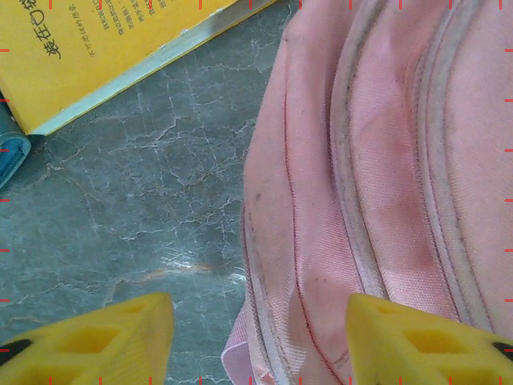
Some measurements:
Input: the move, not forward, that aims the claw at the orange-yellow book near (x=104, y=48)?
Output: left 8.7 centimetres, then up 6.8 centimetres
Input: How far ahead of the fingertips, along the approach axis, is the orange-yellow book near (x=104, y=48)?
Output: 12.3 centimetres
